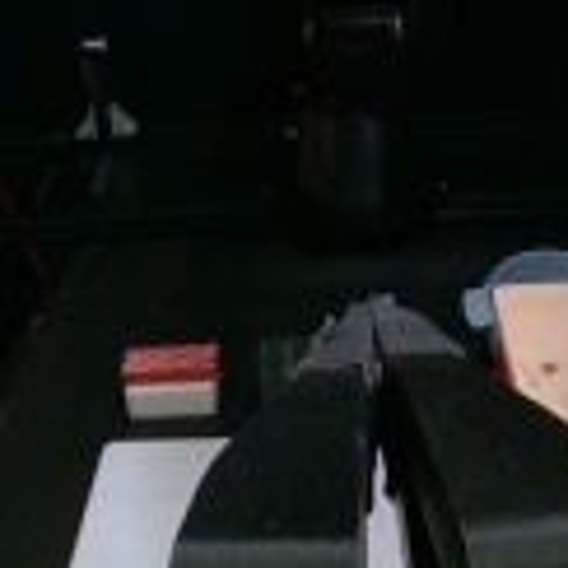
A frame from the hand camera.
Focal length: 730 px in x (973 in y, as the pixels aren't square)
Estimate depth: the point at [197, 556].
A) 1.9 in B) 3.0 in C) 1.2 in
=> B
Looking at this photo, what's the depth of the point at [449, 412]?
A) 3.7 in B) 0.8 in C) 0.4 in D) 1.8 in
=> A
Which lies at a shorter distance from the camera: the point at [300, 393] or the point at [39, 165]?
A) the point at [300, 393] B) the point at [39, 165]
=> A
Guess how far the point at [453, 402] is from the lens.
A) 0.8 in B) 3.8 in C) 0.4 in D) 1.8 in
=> B
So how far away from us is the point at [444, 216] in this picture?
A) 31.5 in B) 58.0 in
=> A
